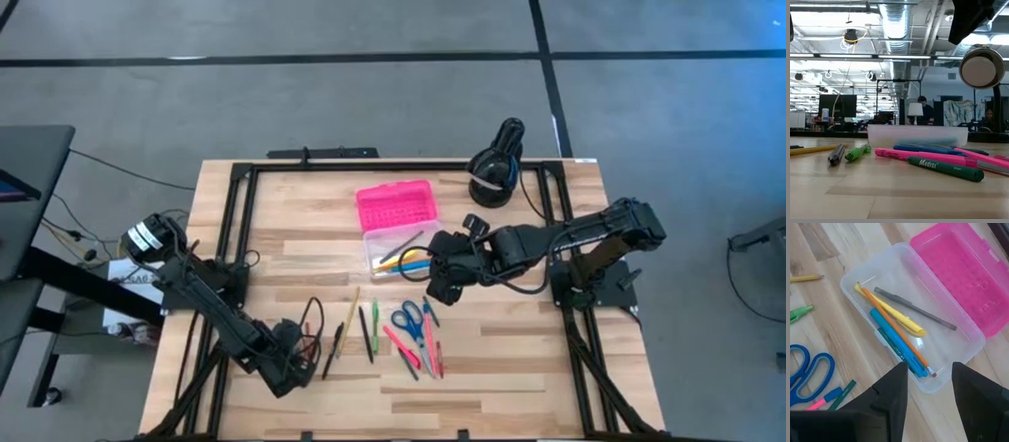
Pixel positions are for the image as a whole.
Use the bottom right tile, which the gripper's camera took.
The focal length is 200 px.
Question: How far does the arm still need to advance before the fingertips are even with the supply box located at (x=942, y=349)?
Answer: around 20.8 cm

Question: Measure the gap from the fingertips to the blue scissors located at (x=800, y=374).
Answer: around 23.3 cm

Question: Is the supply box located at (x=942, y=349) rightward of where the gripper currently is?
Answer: yes

